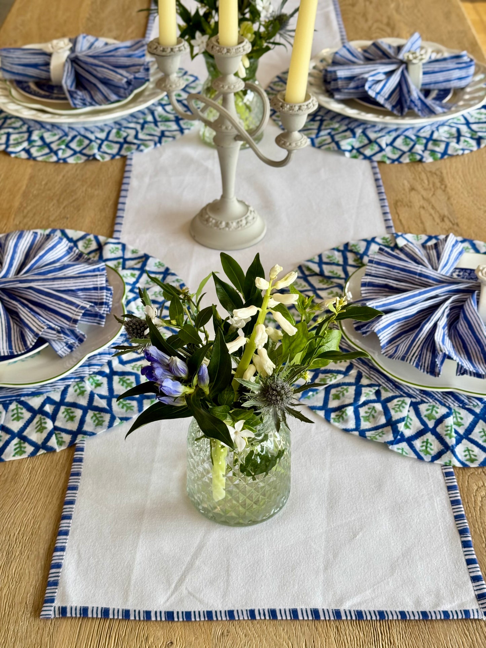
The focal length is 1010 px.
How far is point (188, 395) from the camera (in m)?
0.880
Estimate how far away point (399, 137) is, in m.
1.501
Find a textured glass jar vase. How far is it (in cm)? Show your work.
Position in the image: (239, 476)
Edge pixels: (187, 480), (290, 473)
Apparent size = sqrt((290 - 187)^2 + (480 - 473)^2) = 103 px
Physical size ≈ 9.9 cm
Depth = focal length * physical size / apparent size = 1010 * 9.9 / 103 = 97.1 cm
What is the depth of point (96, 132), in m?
1.520
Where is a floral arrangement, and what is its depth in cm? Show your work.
Position in the image: (235, 354)
Edge pixels: (120, 396), (377, 311)
Apparent size = sqrt((377 - 120)^2 + (396 - 311)^2) = 271 px
Physical size ≈ 24.0 cm
Depth = focal length * physical size / apparent size = 1010 * 24.0 / 271 = 89.4 cm
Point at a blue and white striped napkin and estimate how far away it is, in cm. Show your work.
Position in the image: (395, 75)
Edge pixels: (323, 72), (471, 78)
Apparent size = sqrt((471 - 323)^2 + (78 - 72)^2) = 148 px
Physical size ≈ 21.9 cm
Depth = focal length * physical size / apparent size = 1010 * 21.9 / 148 = 149.5 cm
